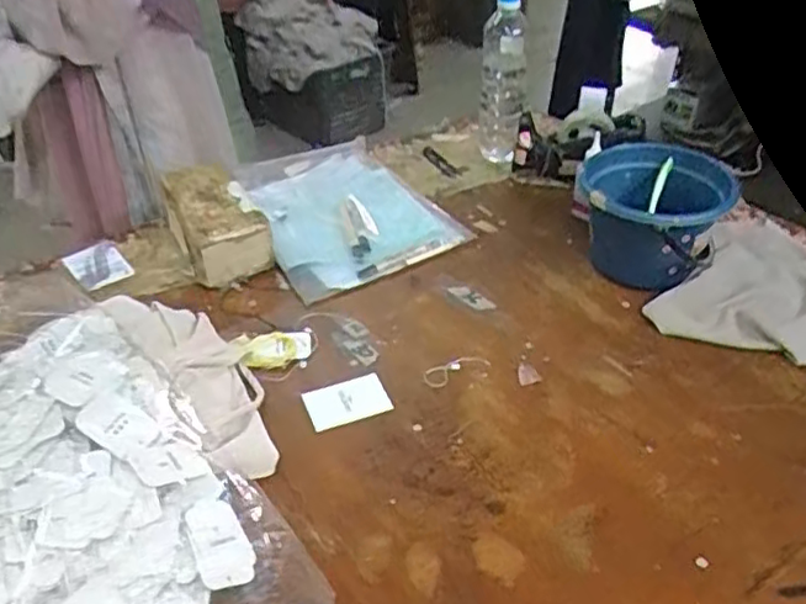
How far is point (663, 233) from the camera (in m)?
0.94
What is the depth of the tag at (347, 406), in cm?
85.6
